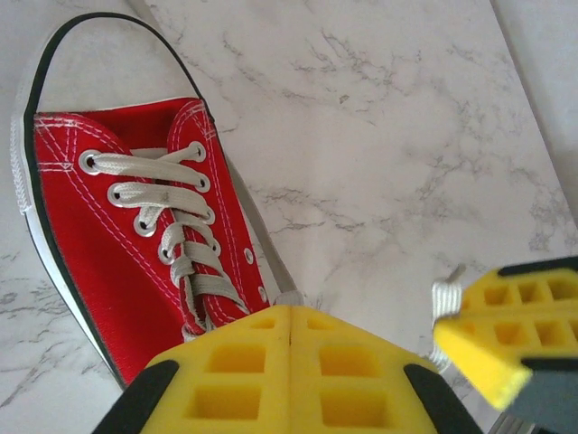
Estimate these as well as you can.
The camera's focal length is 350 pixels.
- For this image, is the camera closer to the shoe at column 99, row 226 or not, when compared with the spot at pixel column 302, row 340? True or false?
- False.
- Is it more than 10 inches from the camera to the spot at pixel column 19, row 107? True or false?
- False.
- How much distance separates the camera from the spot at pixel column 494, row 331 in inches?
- About 5.6 inches.
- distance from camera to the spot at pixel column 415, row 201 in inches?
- The spot at pixel column 415, row 201 sits about 12.5 inches away.
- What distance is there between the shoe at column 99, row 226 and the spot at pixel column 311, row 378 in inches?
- I'd say 4.6 inches.
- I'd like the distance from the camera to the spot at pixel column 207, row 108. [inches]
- Close to 6.9 inches.
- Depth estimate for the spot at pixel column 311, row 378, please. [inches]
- About 2.4 inches.
